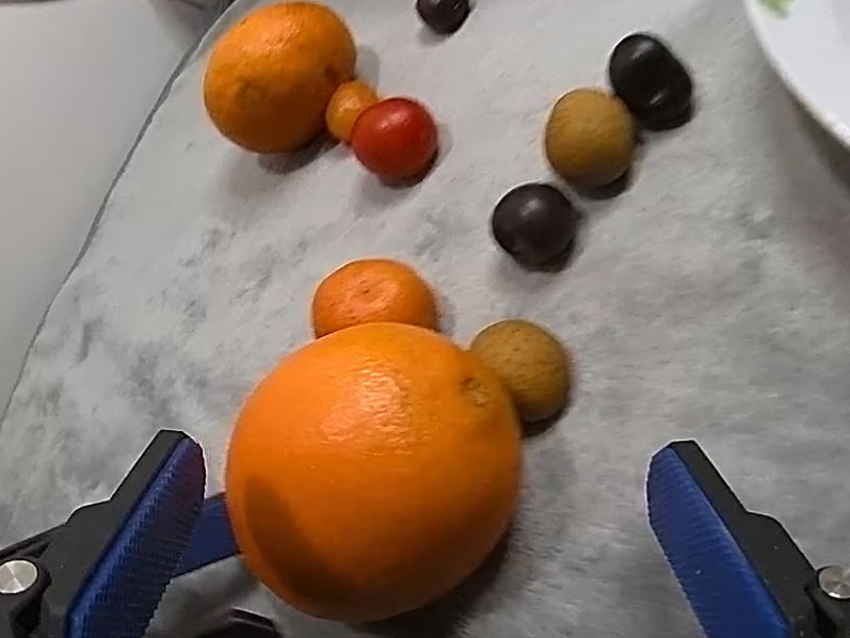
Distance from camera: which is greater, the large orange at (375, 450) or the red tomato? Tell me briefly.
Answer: The farther one is the red tomato.
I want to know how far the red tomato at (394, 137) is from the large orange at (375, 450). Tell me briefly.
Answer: Around 133 mm, point to point.
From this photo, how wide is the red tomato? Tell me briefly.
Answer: That'd be about 31 mm.
